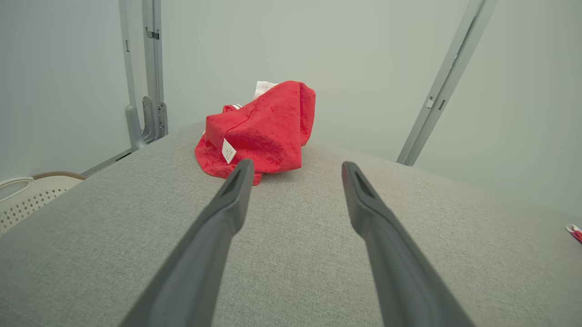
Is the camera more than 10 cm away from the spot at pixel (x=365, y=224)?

no

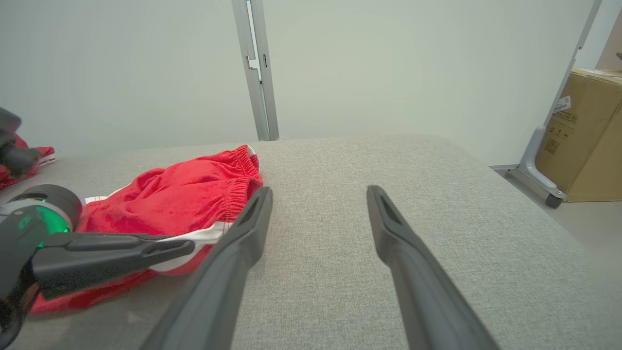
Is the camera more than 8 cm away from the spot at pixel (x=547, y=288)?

yes

